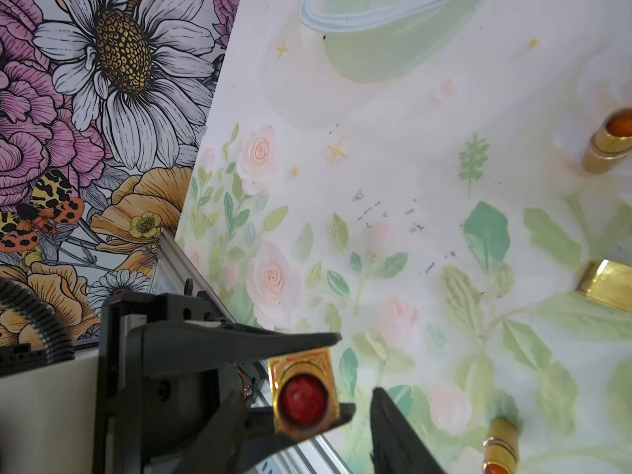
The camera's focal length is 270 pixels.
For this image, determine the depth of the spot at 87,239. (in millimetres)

489 mm

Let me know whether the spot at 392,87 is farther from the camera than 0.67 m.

no

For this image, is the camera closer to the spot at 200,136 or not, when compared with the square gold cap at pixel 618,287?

no

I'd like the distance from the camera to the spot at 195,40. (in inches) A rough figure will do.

19 in

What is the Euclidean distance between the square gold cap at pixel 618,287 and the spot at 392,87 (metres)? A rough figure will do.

0.24 m

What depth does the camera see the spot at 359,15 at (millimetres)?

317 mm

